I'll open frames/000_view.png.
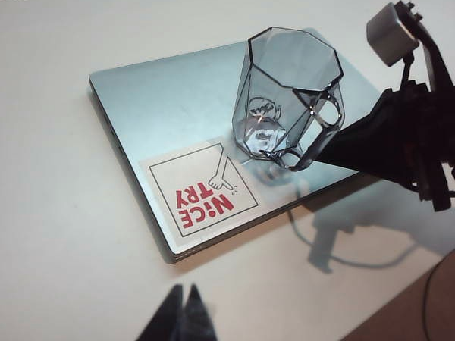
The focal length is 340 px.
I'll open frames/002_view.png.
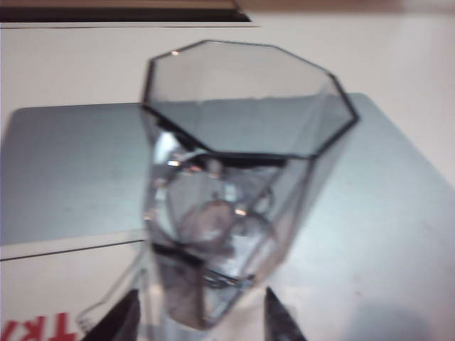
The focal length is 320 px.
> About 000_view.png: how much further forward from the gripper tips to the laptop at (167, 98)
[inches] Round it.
approximately 12 in
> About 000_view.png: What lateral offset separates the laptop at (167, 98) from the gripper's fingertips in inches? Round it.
left 2 in
